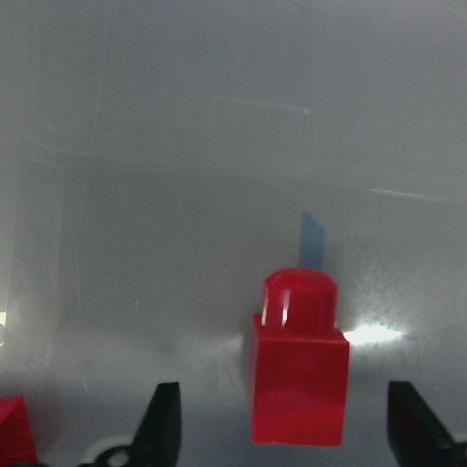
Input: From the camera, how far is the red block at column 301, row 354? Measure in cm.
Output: Approximately 14.9 centimeters.
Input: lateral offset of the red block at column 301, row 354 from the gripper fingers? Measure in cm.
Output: 0.4 centimeters to the right.
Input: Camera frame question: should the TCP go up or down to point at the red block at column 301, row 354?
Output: Up.
